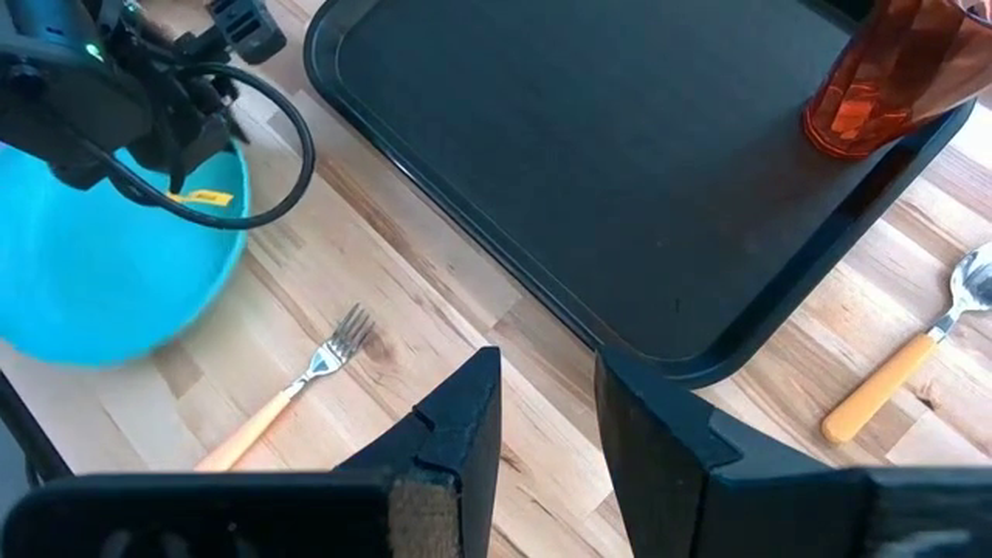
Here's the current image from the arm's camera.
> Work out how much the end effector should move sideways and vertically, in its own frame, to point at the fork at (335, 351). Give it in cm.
Left 14.8 centimeters and down 13.9 centimeters
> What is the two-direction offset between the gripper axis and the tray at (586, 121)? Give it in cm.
Right 5.5 centimeters and up 3.3 centimeters
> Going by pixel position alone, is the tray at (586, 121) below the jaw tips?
No
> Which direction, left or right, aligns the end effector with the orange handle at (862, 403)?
Right
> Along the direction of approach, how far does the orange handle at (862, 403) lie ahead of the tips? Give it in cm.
19.5 centimeters
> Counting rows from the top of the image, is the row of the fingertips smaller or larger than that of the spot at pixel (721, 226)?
Larger
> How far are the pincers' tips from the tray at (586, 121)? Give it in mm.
343 millimeters
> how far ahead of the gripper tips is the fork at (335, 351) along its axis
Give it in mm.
262 millimeters
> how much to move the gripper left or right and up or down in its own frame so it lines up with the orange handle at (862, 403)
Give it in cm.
Right 23.4 centimeters and down 14.4 centimeters
